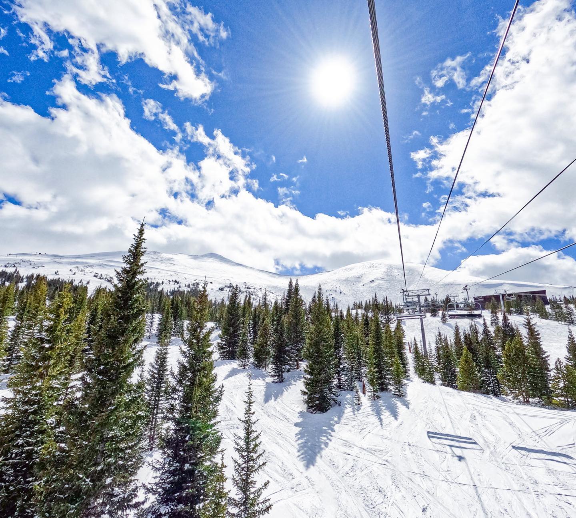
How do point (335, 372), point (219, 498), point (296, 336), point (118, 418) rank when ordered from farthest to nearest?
point (296, 336), point (335, 372), point (118, 418), point (219, 498)

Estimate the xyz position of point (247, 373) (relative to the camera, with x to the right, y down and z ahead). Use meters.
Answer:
(-7.44, 20.73, 46.81)

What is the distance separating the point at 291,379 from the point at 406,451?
2679cm

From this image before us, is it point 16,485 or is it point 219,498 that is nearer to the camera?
point 219,498

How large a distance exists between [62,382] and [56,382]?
1.43 metres

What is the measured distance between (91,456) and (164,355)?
67.0 feet

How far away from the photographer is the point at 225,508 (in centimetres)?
925

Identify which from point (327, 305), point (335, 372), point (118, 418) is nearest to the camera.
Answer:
point (118, 418)

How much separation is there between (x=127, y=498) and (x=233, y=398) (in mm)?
24218

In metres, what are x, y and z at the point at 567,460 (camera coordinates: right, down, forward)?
(18.24, 13.14, 16.86)

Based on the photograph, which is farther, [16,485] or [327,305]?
[327,305]

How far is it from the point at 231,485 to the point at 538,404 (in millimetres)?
49092

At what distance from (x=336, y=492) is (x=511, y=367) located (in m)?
43.7

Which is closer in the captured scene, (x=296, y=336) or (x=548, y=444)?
(x=548, y=444)

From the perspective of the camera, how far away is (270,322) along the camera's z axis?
68500 mm

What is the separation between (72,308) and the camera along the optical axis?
40.9 m

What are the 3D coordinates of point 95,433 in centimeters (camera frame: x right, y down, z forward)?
(-826, 747, 1106)

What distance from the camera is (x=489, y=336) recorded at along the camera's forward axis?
6369 cm

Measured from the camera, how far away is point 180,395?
14969 mm

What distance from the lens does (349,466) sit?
810 inches

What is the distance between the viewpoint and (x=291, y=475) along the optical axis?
19906mm

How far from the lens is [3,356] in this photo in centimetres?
3644

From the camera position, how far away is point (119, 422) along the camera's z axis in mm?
11773
